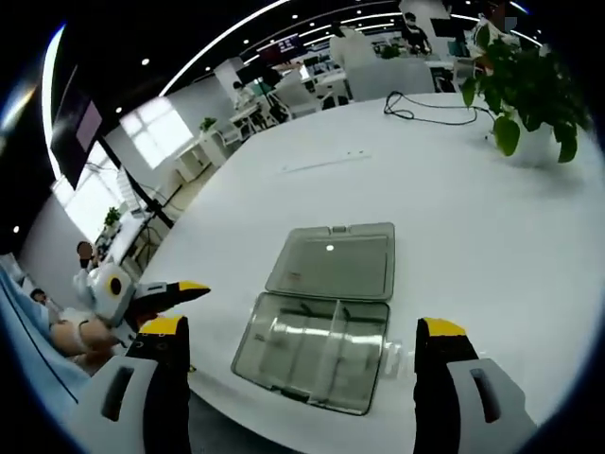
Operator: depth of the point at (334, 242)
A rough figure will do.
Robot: 29 cm.
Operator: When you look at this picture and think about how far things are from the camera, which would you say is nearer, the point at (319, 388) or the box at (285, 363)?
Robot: The point at (319, 388).
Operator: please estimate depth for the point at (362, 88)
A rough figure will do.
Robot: 83 cm.
